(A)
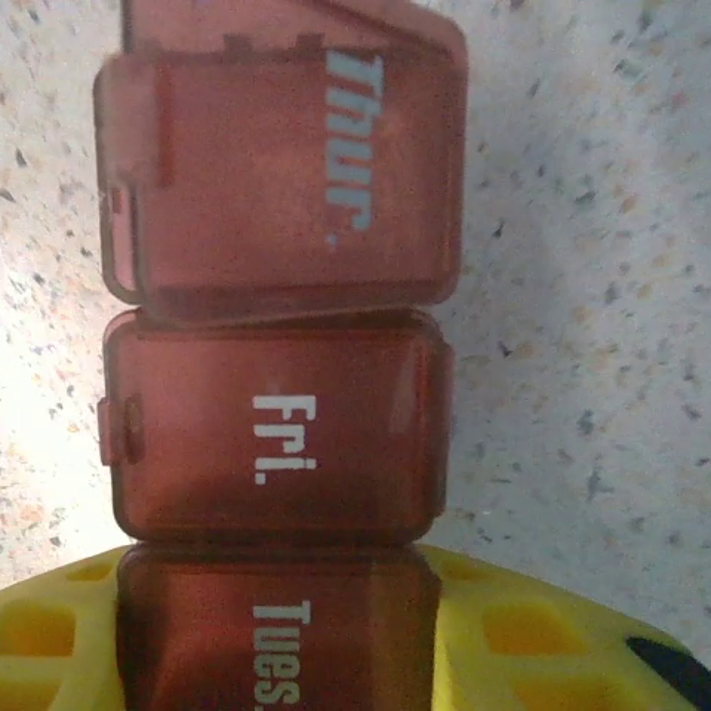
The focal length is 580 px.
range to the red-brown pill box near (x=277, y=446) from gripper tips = 3.6cm
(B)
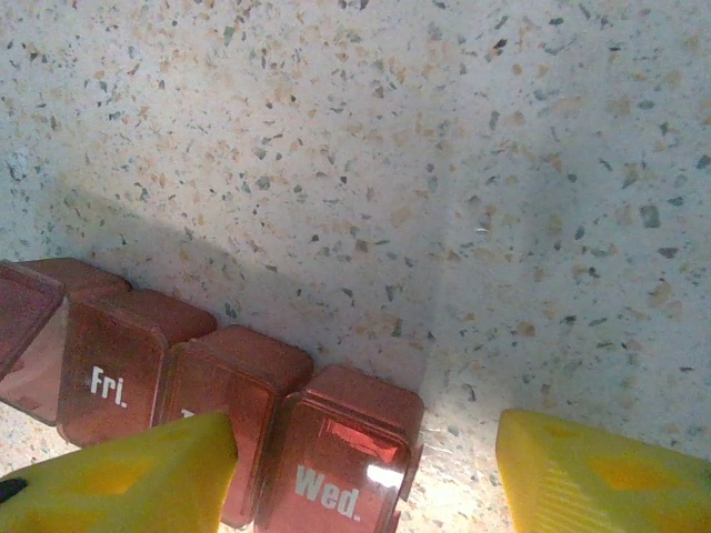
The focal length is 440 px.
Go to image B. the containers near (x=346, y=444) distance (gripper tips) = 0.7cm
